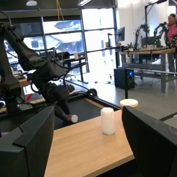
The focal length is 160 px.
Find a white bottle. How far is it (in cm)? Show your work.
Position in the image: (107, 121)
Endpoints: (106, 107), (109, 134)
Apparent span = sqrt((109 - 106)^2 + (134 - 107)^2) = 27 px
Actual span ≈ 7.3 cm
Depth = focal length * actual span / apparent span = 160 * 7.3 / 27 = 43.3 cm
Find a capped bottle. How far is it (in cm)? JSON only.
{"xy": [74, 118], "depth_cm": 62.7}
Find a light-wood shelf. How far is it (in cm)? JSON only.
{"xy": [87, 147], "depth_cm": 38.5}
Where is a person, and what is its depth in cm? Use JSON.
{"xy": [174, 27], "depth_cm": 271.9}
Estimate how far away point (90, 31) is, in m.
3.684
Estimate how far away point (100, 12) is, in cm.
367.5
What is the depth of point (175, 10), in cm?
332.8
